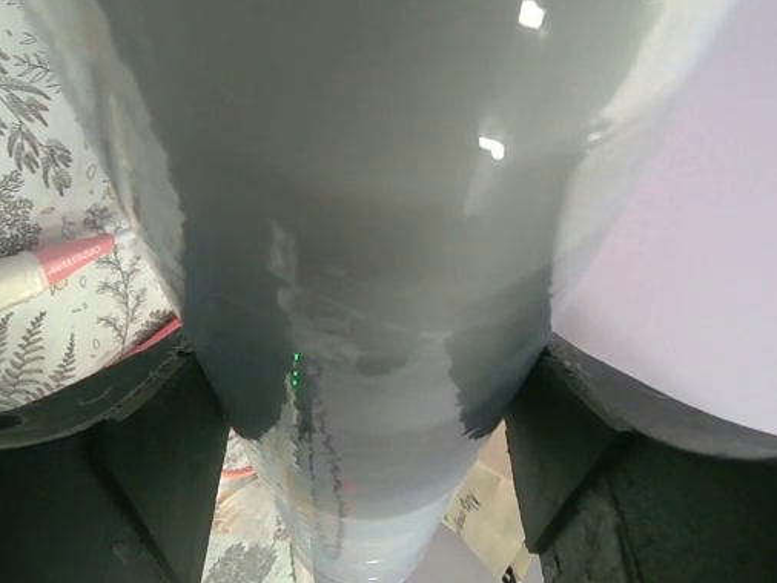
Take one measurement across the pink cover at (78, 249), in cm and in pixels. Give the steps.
True span ≈ 4.1 cm
Edges: (43, 267), (109, 234)
Span in the image = √((109 − 43)² + (267 − 234)²) = 74 px
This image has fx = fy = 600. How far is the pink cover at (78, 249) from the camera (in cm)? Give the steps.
Distance from the camera = focal length × true span ÷ span in the image = 600 × 4.1 ÷ 74 = 33.2 cm
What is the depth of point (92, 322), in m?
0.38
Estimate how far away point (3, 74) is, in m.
0.28
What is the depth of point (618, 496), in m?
0.07
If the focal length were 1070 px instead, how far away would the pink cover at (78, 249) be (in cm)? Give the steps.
Distance from the camera = focal length × true span ÷ span in the image = 1070 × 4.1 ÷ 74 = 59.3 cm
